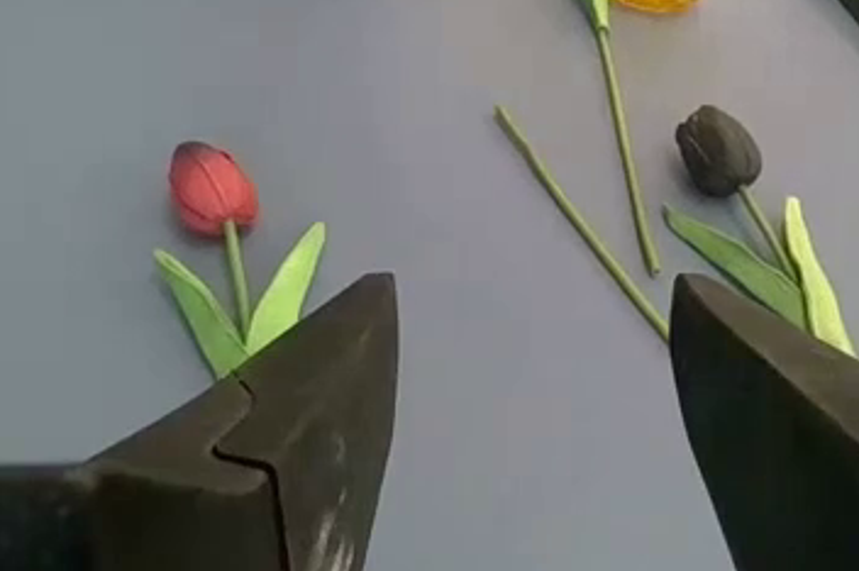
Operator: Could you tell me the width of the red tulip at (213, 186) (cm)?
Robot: Close to 3.2 centimetres.
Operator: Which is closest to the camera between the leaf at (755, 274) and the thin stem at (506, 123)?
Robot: the leaf
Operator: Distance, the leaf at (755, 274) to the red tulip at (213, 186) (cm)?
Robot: Around 24.1 centimetres.
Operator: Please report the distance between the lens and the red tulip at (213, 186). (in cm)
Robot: 33.9 centimetres or so.
